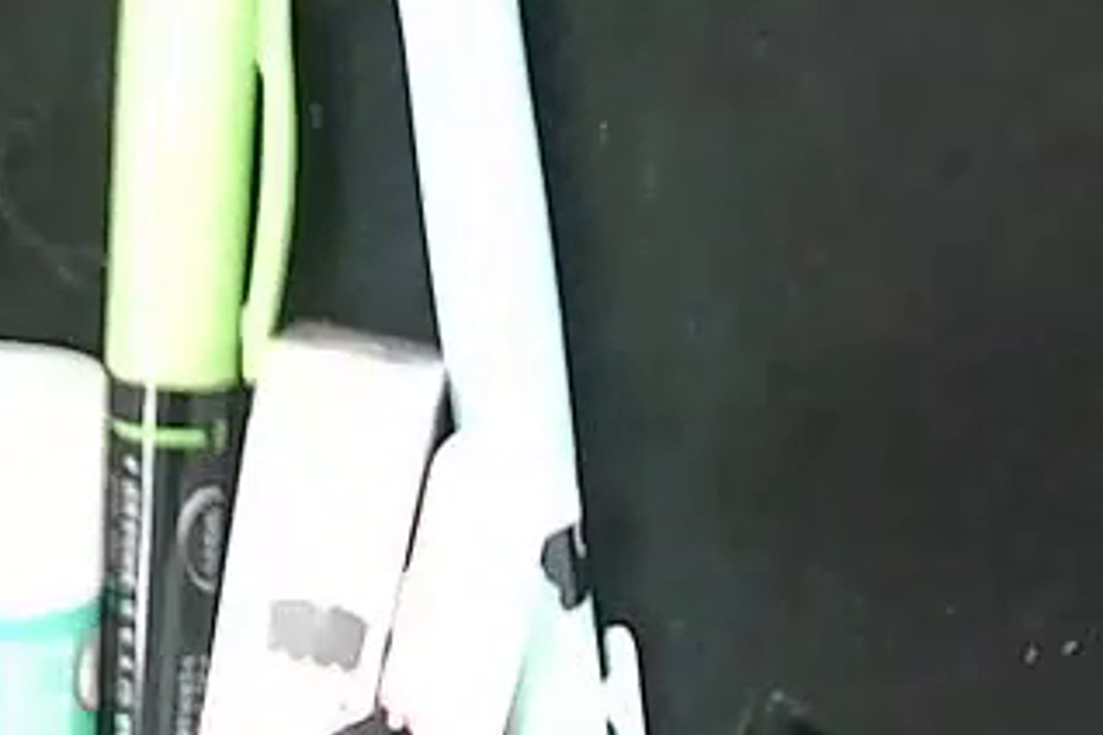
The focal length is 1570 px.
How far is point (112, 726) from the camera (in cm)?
16.2
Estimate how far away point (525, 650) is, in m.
0.154
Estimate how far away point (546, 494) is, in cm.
14.9
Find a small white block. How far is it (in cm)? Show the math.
Position in the image: (303, 573)
Edges: (225, 567), (393, 596)
Size in pixels = √((393 - 225)² + (596 - 567)²) = 170 px
Real size ≈ 1.6 cm
Depth = focal length · real size / size in pixels = 1570 · 1.6 / 170 = 14.8 cm
